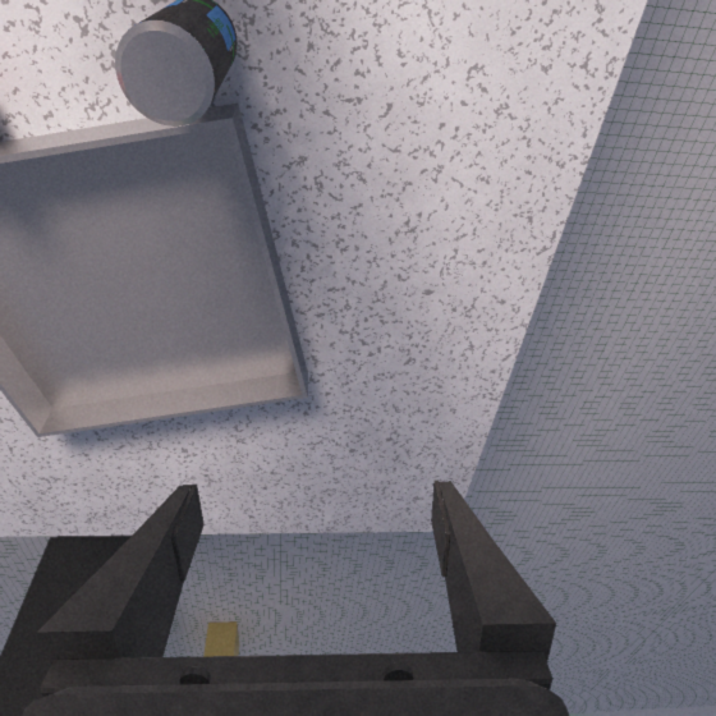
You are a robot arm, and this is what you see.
### I want to touch the can near [177, 60]. How should I move, in my own frame?
(a) 3.3 in left, 4.6 in up and 8.6 in forward
(b) 3.3 in right, 4.6 in down and 8.6 in forward
(c) 3.3 in left, 4.6 in down and 8.6 in forward
(d) 3.3 in right, 4.6 in up and 8.6 in forward
a

### I want to touch the surface at [353, 188]. How should I move, in my own frame?
(a) 0.5 in right, 1.0 in up and 15.1 in forward
(b) 0.5 in right, 1.0 in down and 15.1 in forward
a

### I want to touch the surface at [62, 83]. How should I move, in my own frame?
(a) 8.3 in left, 4.3 in down and 13.8 in forward
(b) 8.3 in right, 4.3 in down and 13.8 in forward
(c) 8.3 in left, 4.3 in up and 13.8 in forward
(d) 8.3 in right, 4.3 in up and 13.8 in forward
c

### I want to touch the surface at [159, 23]. How should I move, in my own frame?
(a) 3.5 in right, 5.2 in up and 8.5 in forward
(b) 3.5 in right, 5.2 in down and 8.5 in forward
(c) 3.5 in left, 5.2 in down and 8.5 in forward
(d) 3.5 in left, 5.2 in up and 8.5 in forward
d

### How much approach distance remains between the fingertips and the tray near [140, 276]?
(a) 40.7 in
(b) 24.9 in
(c) 66.3 in
(d) 15.3 in
d

### Need the left-right offset of the tray near [140, 276] wrt the fingertips.
(a) 7.7 in right
(b) 7.7 in left
b

